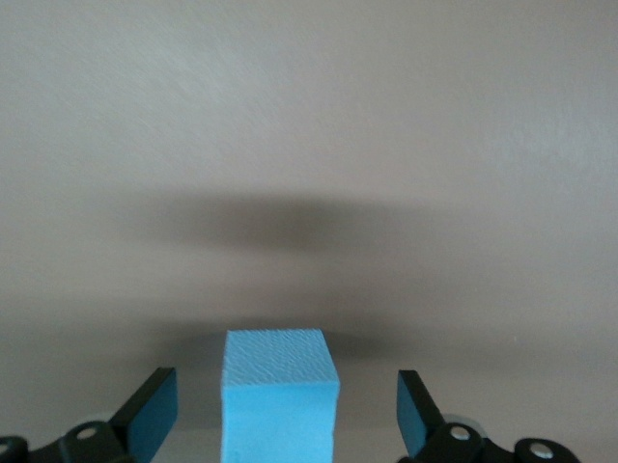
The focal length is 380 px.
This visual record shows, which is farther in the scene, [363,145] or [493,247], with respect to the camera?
[493,247]

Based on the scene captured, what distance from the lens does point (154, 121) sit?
202mm

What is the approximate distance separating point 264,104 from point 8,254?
0.165 meters

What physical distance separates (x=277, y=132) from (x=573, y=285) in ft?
0.772

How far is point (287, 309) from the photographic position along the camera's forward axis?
9.39 inches

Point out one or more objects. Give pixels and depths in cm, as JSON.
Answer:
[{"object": "blue block", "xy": [281, 395], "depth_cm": 18.5}]

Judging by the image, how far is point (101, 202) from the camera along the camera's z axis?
8.16 inches

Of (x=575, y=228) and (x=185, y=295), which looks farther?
(x=575, y=228)

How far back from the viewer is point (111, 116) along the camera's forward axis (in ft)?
0.650

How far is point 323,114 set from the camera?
215 mm

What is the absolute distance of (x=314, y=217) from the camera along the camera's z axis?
0.228 m

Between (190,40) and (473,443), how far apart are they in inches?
8.45

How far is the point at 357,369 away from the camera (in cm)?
25.6

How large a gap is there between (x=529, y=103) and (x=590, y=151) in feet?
0.189

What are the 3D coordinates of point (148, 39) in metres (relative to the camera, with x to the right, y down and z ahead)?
(-0.085, -0.102, 0.193)

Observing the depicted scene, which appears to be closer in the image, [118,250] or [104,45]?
[104,45]

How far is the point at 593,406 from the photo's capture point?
0.977ft

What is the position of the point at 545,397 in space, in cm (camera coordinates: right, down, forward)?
(18.1, 12.6, 28.8)
